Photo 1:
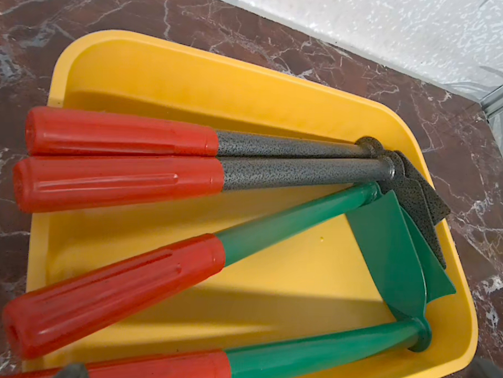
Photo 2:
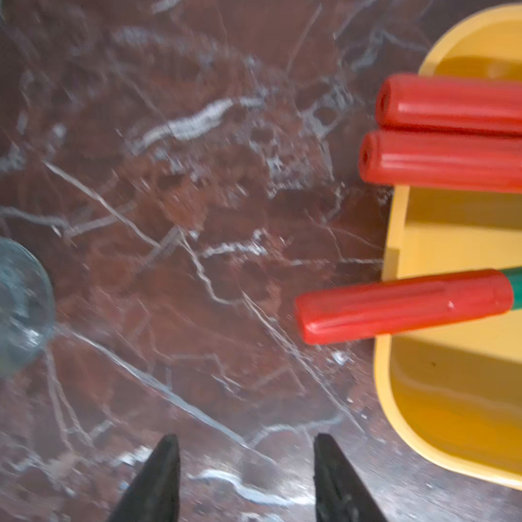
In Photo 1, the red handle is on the left.
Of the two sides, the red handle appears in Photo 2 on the right.
